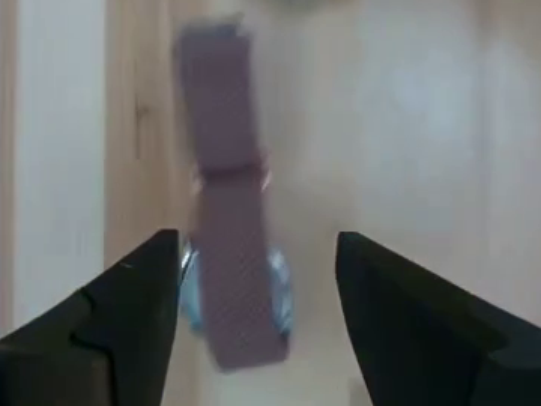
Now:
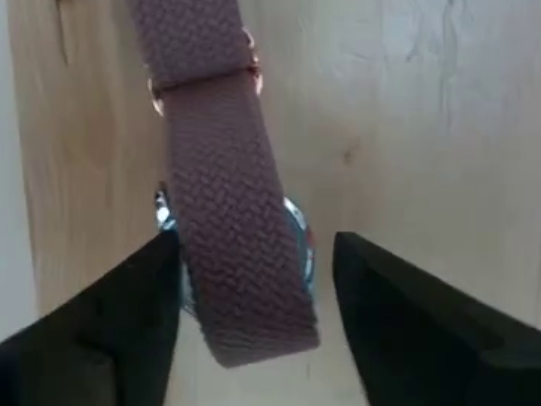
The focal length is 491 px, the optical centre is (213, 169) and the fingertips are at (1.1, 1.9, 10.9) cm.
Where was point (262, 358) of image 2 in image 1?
[249, 367]
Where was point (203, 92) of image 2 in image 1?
[228, 182]
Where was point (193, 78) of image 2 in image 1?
[223, 170]
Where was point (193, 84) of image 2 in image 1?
[223, 176]
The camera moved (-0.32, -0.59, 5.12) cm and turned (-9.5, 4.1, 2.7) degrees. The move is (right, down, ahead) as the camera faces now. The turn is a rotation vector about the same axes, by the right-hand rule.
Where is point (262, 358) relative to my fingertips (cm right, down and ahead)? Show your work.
Match in image 1: (249, 367)
Lens distortion: small
Corrected for the turn = (249, 367) rotated by (9.5, -4.1, -2.7) degrees = (220, 276)
Disparity in y = 276 - 358 = -82 px
Pixels from centre = 276 - 169 = 107 px
Depth = (focal length * move down - pixels from centre * move ahead) / disparity = (491 * (-0.59) - 107 * 5.12) / (-82) = (-289.69 - 547.84) / (-82) = -837.53 / (-82) = 10.2 cm
Right of the camera = (x - centre x) * depth / focal length = (262 - 213) * 10.2 / 491 = 1.0 cm
Down from the camera = (y - centre y) * depth / focal length = (358 - 169) * 10.2 / 491 = 3.9 cm
From the fingertips = (right, down, depth) - fingertips = (1.0, 3.9, 10.2) - (1.1, 1.9, 10.9) = (-0.1, 2.0, -0.7) cm
Between the fingers? maybe
